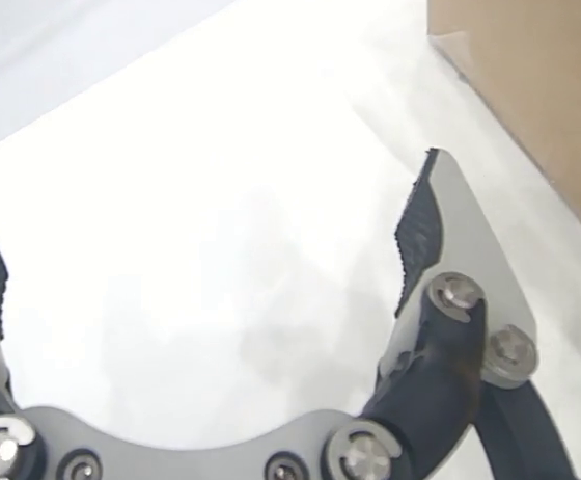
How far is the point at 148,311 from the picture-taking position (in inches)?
9.31

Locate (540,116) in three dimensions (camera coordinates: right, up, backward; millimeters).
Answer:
(91, 46, -197)

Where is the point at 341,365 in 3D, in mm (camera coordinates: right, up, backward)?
(19, -48, -217)

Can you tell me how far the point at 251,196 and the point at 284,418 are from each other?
0.09 meters

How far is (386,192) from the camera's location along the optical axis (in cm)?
23.2

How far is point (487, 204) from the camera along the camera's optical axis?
0.22m

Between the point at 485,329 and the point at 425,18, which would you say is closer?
the point at 485,329

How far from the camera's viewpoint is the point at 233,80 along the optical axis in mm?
264

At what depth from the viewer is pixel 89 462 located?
65mm

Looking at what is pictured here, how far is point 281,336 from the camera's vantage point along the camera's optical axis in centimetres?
22.4

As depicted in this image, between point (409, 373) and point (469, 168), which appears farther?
point (469, 168)

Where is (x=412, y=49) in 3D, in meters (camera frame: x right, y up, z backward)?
(0.061, 0.094, -0.249)

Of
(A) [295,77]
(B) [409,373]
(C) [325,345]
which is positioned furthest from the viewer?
(A) [295,77]

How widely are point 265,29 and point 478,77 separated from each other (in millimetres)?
114

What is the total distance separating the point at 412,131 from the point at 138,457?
0.20 meters

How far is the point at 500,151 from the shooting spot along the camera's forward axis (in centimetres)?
22.8

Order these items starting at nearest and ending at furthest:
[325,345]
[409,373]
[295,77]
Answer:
[409,373]
[325,345]
[295,77]

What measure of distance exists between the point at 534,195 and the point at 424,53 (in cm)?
8.2

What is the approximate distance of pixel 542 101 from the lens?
18.8cm

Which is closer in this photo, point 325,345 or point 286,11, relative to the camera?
point 325,345

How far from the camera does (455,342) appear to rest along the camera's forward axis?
89mm

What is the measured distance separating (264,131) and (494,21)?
0.11 meters

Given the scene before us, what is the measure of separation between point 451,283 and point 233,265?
5.78 inches
